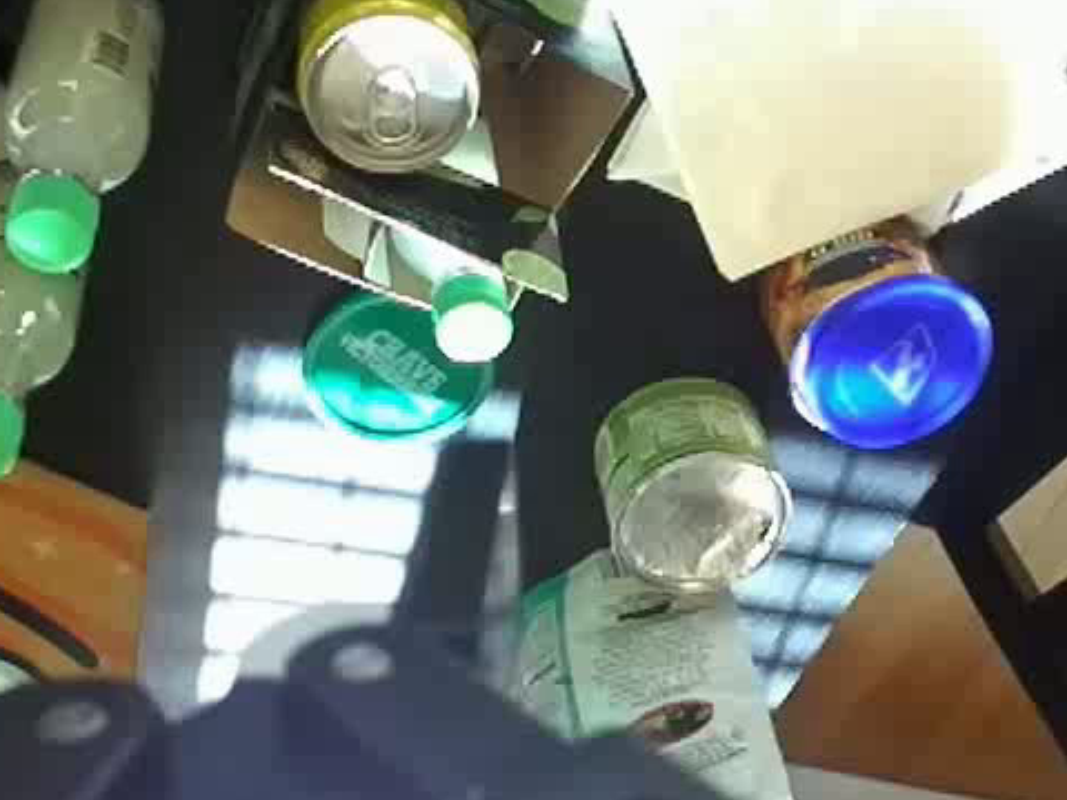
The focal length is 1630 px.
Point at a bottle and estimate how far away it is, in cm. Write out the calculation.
Pixel: (85, 67)
Endpoints: (6, 108), (146, 129)
Size in pixels = √((146 - 6)² + (129 - 108)²) = 142 px
Actual size ≈ 4.8 cm
Distance from the camera = focal length · actual size / size in pixels = 1630 · 4.8 / 142 = 55.1 cm
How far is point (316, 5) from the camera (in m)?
0.522
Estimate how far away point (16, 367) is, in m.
0.562
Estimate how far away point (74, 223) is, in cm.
50.0
